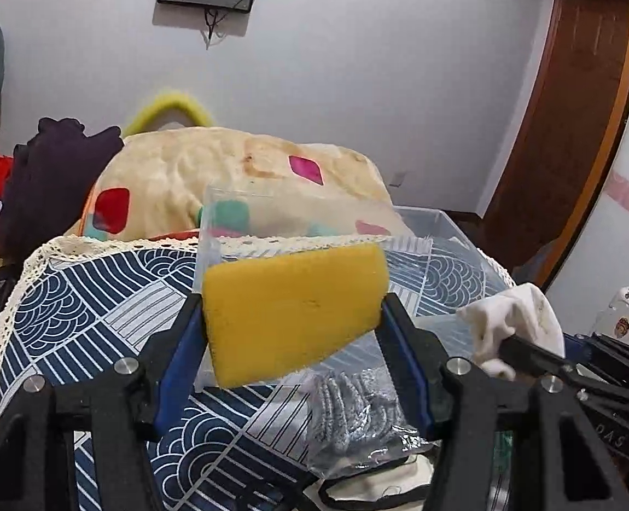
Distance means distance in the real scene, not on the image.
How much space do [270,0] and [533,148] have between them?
1855 millimetres

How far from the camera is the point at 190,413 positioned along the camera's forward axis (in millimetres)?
198

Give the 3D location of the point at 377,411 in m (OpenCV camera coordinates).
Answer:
(0.037, 0.090, 0.176)

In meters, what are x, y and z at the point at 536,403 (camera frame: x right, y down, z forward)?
(0.053, 0.037, 0.062)

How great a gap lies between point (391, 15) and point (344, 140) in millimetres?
720

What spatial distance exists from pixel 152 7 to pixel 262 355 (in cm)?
151.1

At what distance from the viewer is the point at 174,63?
1177 millimetres

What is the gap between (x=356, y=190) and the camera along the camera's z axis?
840mm

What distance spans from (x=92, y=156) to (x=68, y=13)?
3.239 feet

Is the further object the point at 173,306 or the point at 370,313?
the point at 173,306

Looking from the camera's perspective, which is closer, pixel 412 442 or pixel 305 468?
pixel 412 442

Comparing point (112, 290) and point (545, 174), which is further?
point (545, 174)

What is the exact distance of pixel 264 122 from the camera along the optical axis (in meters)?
1.49

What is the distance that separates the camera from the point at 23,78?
36.04 inches

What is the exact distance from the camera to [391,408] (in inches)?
6.96

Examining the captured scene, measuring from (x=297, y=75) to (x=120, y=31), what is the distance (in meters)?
0.84

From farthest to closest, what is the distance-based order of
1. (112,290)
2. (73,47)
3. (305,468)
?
(73,47), (112,290), (305,468)

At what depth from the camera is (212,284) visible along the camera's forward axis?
0.324 ft

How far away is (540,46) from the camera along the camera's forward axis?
160.8cm

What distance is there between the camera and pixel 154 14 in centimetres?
100.8

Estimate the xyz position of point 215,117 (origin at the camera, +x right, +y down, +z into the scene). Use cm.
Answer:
(-45.0, -62.5, 139.5)

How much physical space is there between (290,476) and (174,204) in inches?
20.51

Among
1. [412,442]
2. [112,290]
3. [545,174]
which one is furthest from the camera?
[545,174]
